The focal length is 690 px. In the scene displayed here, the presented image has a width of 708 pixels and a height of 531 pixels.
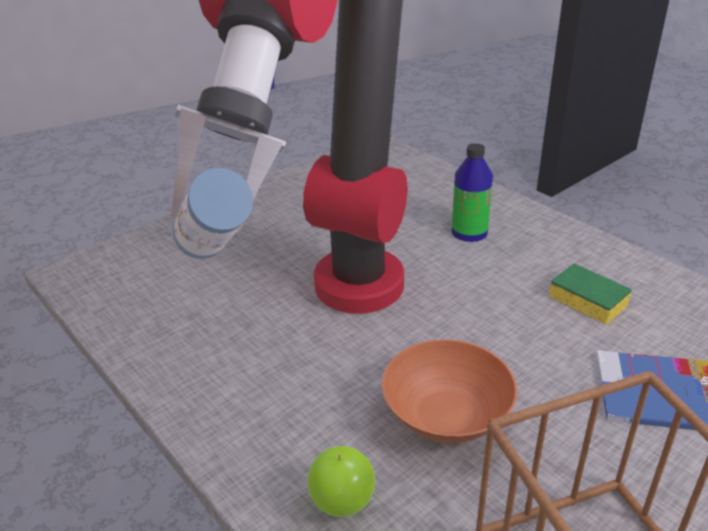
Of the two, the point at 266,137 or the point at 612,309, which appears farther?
the point at 612,309

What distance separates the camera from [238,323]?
1.041 meters

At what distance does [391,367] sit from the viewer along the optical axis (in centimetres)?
88.3

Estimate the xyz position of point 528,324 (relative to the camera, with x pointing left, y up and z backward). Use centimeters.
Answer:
(-25.7, -8.7, -101.7)

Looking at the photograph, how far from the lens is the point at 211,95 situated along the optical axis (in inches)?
27.32

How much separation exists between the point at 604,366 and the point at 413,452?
0.293 m

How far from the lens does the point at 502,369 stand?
876mm

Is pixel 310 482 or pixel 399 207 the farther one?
pixel 399 207

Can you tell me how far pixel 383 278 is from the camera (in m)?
1.063

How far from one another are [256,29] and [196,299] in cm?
50.1

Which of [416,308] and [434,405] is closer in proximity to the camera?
[434,405]

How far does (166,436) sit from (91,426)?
1.008 m

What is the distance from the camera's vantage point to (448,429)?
0.853 m

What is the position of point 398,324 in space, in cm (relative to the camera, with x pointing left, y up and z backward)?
(-6.6, -8.8, -102.7)

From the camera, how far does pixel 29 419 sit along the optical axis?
1.781m

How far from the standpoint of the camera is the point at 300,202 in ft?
4.374

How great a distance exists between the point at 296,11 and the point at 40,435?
4.686 ft

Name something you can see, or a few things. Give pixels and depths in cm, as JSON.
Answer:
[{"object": "sponge", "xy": [590, 293], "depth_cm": 102.0}, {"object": "bowl", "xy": [449, 389], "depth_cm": 90.8}, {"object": "bottle", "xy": [472, 196], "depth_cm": 114.8}]
